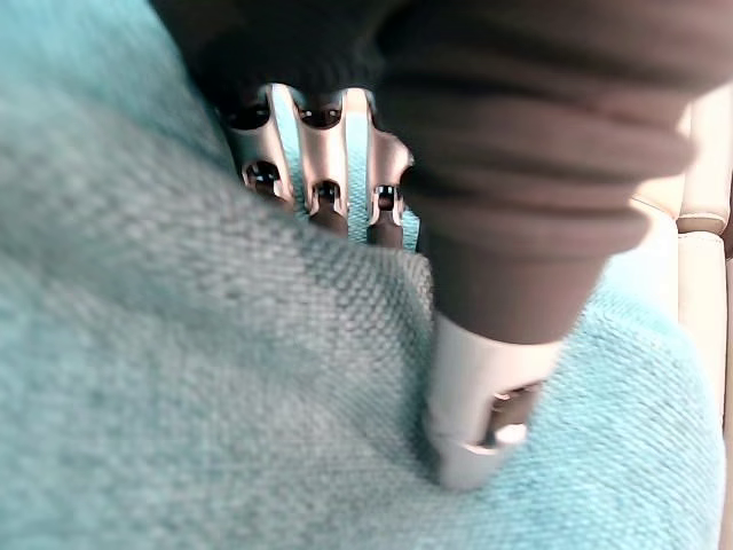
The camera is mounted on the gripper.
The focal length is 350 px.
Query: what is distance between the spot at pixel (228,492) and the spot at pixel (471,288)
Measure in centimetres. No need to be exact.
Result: Straight line: 7 centimetres.
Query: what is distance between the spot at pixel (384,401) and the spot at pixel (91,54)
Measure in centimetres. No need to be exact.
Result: Straight line: 11 centimetres.
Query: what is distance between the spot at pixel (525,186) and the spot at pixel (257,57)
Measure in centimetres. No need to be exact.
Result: Straight line: 7 centimetres.
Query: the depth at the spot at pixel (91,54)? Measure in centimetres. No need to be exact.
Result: Somewhere near 7 centimetres.
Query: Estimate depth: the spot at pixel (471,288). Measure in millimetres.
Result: About 77 millimetres from the camera.
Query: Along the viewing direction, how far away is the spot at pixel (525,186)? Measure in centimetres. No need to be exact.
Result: Close to 6 centimetres.
